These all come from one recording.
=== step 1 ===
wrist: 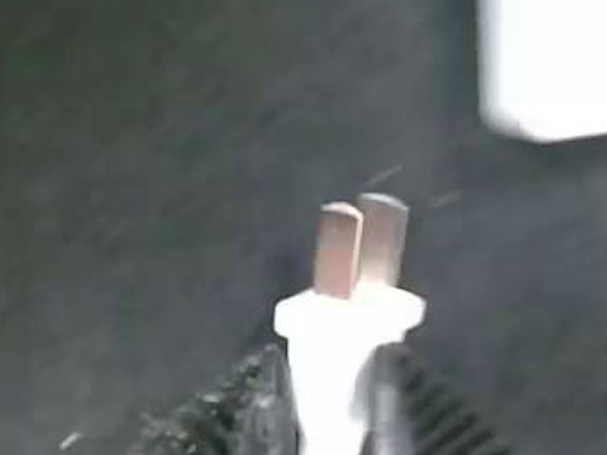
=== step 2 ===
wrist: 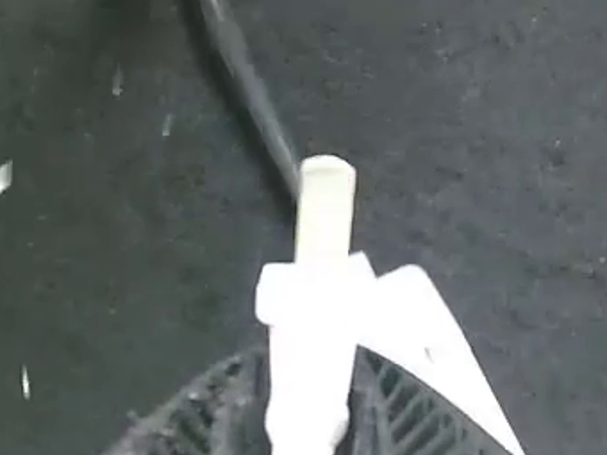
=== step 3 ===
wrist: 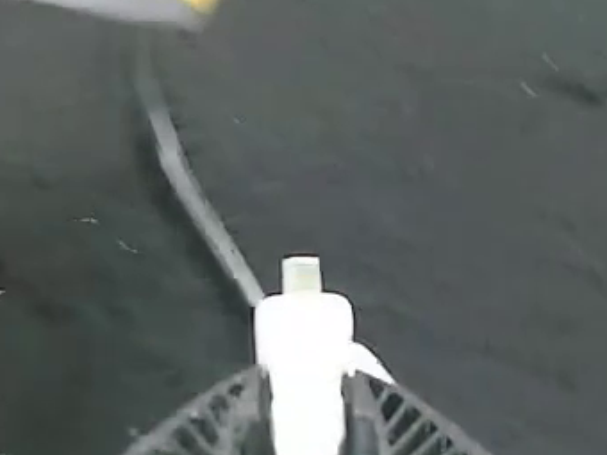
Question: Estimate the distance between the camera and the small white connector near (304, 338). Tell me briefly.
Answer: 5 inches, roughly.

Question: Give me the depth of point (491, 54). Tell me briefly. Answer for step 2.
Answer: Depth: 8 inches.

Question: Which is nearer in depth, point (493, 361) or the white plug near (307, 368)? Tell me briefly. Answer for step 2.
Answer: The white plug near (307, 368).

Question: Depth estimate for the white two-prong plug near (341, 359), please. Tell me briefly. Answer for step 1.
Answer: 5 inches or so.

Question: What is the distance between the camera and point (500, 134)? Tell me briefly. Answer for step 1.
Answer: Roughly 5 inches from the viewpoint.

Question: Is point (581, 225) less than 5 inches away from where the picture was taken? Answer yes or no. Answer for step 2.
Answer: No.

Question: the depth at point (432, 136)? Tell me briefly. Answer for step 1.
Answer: Somewhere near 5 inches.

